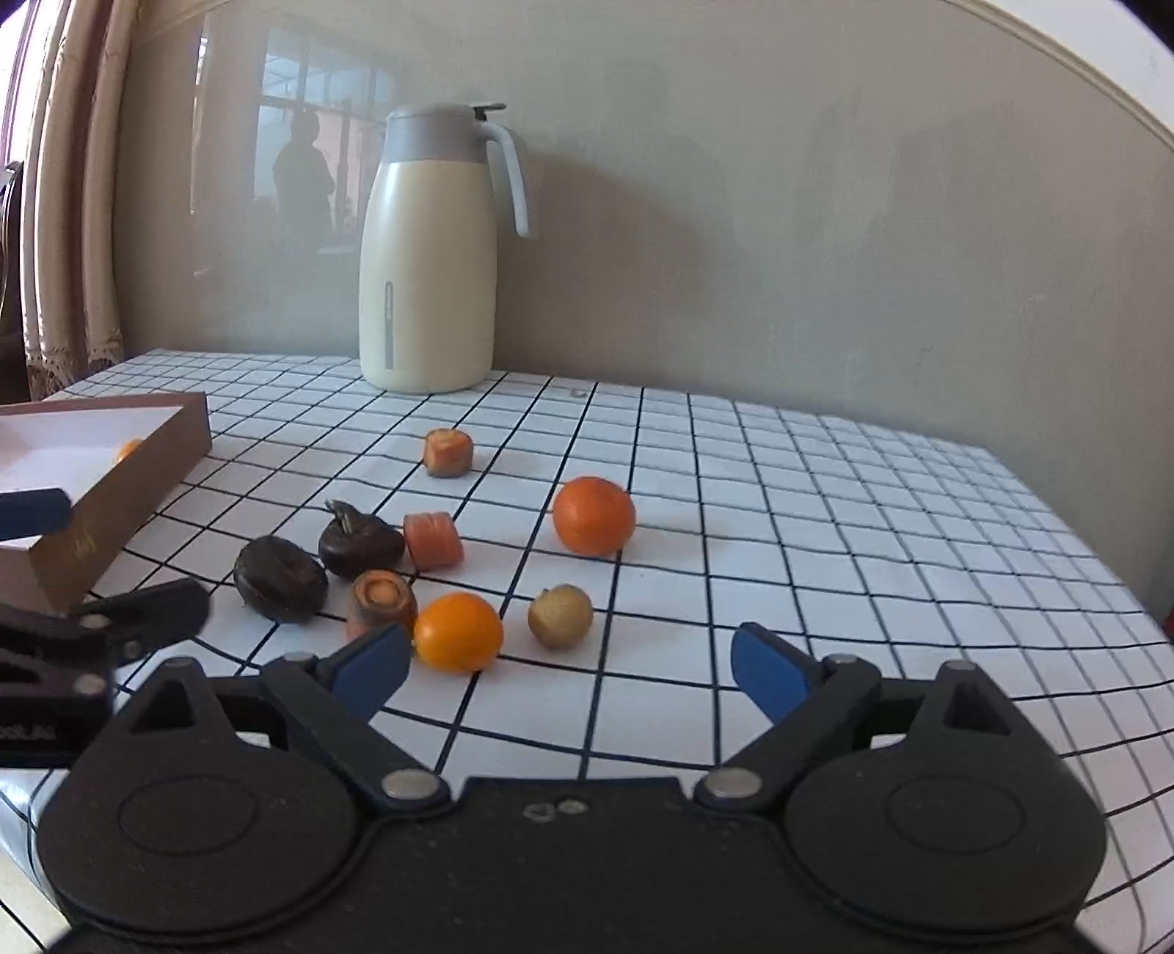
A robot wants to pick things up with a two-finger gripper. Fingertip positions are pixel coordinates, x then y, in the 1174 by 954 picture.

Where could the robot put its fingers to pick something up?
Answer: [[489, 636], [623, 625]]

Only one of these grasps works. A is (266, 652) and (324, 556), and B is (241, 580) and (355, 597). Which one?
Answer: B

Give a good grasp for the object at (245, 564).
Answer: [[222, 616], [349, 581]]

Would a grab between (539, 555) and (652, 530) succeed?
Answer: Yes

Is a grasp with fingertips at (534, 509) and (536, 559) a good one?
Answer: No

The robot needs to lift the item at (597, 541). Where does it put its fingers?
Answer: [[536, 534], [645, 550]]

